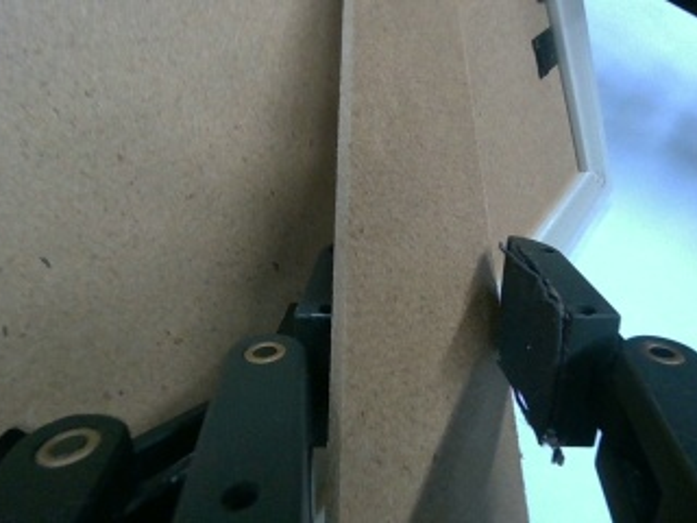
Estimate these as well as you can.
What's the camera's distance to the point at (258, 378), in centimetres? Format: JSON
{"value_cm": 6.7}

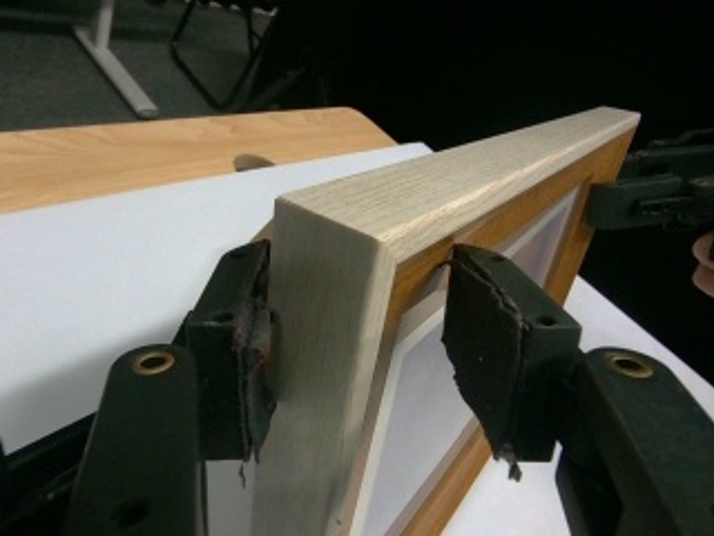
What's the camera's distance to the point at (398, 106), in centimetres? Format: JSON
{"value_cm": 136.4}

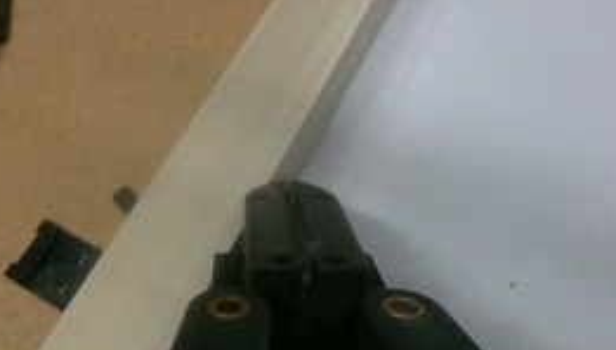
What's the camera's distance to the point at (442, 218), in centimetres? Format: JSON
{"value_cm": 11.9}

